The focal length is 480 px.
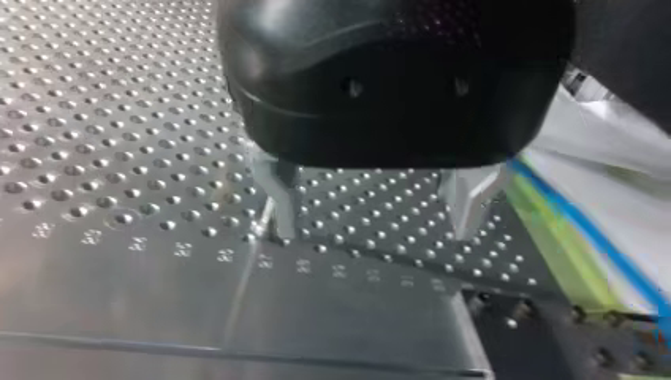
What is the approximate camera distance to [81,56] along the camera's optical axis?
33.5 centimetres

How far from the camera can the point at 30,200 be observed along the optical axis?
0.22m

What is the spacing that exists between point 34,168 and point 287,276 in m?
0.14

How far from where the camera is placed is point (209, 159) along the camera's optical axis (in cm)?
29.2

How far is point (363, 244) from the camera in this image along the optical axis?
10.97 inches

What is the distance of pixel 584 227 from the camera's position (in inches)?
15.17

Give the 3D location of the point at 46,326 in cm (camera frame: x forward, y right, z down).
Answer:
(18.1, -11.0, 4.6)

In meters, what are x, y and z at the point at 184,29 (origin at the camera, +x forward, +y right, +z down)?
(0.423, -0.137, -0.154)

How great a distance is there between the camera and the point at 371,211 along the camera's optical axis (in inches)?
12.06

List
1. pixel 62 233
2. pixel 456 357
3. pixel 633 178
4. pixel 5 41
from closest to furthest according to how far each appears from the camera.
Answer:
1. pixel 62 233
2. pixel 456 357
3. pixel 5 41
4. pixel 633 178

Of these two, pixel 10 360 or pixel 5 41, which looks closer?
pixel 10 360

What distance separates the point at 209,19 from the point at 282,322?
1.135 ft

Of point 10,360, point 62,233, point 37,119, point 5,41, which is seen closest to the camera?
point 10,360

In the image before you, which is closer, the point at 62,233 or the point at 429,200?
the point at 62,233

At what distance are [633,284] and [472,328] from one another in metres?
0.17

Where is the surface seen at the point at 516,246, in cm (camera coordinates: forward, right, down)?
(33.2, 12.1, 2.8)

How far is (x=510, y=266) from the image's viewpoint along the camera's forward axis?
12.24 inches

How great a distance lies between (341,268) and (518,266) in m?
0.13

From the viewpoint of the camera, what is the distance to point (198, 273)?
22.3cm

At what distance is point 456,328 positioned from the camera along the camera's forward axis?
0.25 m

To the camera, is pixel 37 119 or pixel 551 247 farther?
pixel 551 247

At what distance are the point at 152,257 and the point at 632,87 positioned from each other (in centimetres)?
76.3

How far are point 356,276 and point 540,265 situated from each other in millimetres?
141
